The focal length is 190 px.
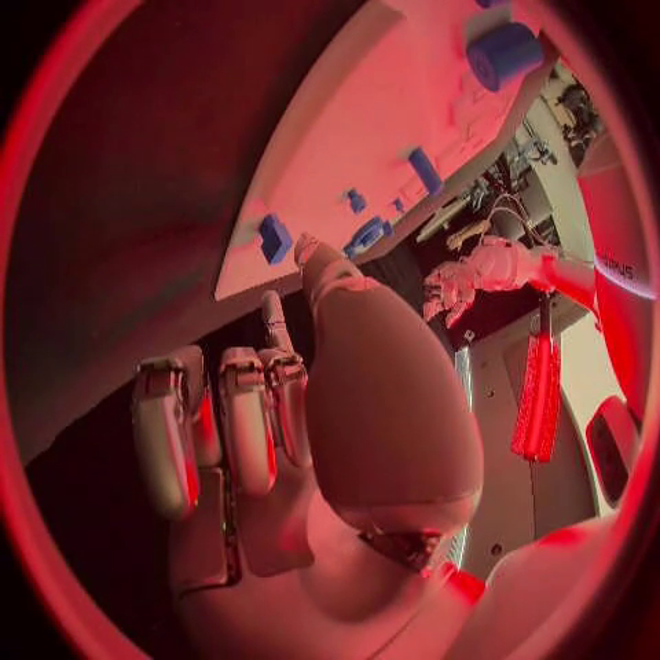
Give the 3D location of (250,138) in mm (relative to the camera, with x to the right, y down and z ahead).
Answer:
(-36, -74, 68)

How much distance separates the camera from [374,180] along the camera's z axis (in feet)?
0.469

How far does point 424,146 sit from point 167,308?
0.259 meters

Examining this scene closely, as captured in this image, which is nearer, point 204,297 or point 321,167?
point 321,167

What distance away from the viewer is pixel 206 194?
0.078 m

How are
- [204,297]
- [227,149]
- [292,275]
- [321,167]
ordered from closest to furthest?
[227,149] < [321,167] < [204,297] < [292,275]

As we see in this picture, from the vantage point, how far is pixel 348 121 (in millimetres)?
69

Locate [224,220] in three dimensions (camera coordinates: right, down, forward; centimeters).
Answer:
(-6.5, -5.6, 10.2)

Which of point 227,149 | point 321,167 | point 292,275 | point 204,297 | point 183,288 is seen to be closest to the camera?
point 227,149

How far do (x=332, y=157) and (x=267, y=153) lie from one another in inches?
1.40

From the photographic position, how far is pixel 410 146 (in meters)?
0.117

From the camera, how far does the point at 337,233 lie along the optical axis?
23.3 centimetres

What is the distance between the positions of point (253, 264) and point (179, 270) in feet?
0.237

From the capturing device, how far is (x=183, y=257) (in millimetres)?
99

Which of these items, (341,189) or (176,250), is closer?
(176,250)

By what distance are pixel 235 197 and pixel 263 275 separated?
0.369 feet

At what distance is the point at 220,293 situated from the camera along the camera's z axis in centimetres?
16.5

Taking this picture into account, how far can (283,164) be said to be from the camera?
2.98 inches

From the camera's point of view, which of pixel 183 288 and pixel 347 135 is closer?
pixel 347 135

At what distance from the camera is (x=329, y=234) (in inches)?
8.60

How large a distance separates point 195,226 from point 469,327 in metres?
3.183

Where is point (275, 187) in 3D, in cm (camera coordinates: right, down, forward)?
(-2.6, -5.8, 8.3)

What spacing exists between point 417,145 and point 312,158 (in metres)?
0.111
